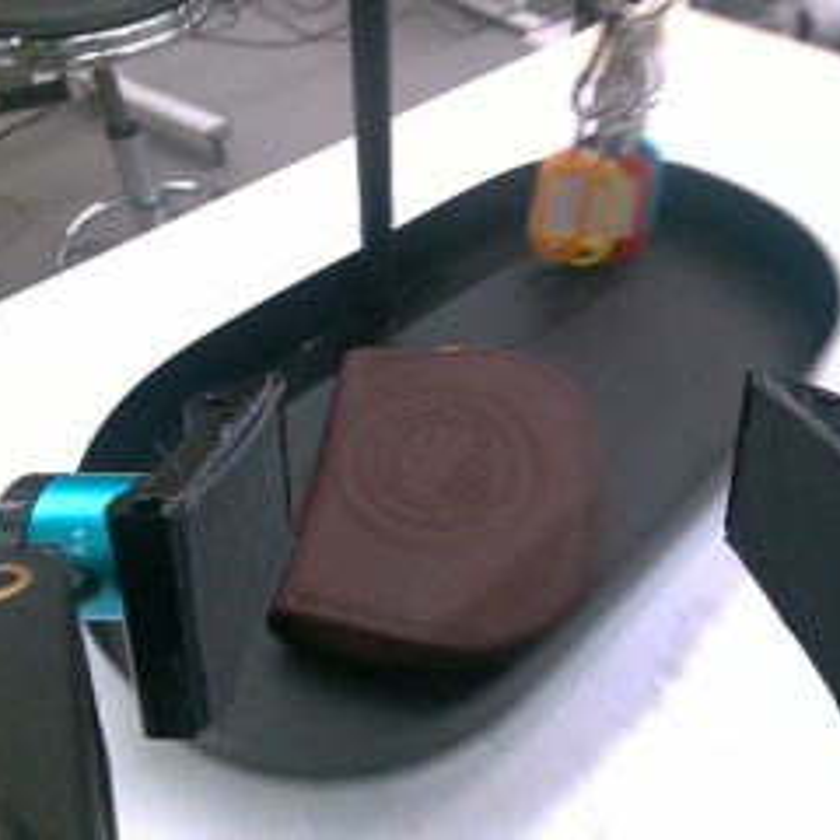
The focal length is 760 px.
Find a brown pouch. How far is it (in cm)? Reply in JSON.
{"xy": [446, 540], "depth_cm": 20.7}
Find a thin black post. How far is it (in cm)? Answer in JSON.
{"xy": [369, 47], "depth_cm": 22.2}
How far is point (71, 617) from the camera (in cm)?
6.4
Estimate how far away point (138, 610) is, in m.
0.076
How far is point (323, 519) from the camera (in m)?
0.212
